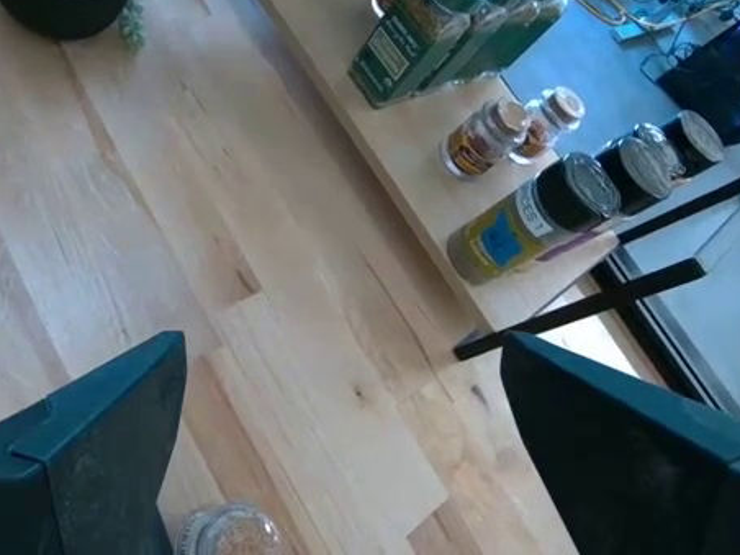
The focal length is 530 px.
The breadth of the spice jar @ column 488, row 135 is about 40 mm.
